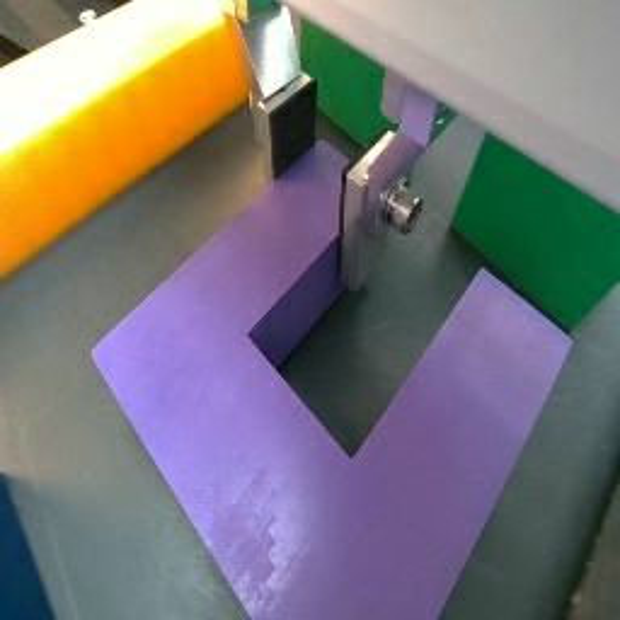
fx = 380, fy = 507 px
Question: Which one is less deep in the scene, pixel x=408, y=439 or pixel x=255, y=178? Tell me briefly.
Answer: I'd say pixel x=408, y=439.

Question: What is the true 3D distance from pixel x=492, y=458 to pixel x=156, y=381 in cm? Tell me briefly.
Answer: My estimate is 9.8 centimeters.

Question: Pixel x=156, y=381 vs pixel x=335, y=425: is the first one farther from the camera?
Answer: Nope

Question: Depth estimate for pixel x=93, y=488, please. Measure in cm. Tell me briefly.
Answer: Somewhere near 12.4 centimeters.

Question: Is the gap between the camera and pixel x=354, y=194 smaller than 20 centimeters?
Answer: Yep

